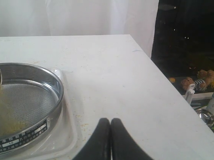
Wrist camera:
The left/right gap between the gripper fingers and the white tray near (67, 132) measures 67 millimetres left.
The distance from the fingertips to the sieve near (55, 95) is 296 millimetres.
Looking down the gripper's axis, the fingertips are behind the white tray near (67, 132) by 174 millimetres.
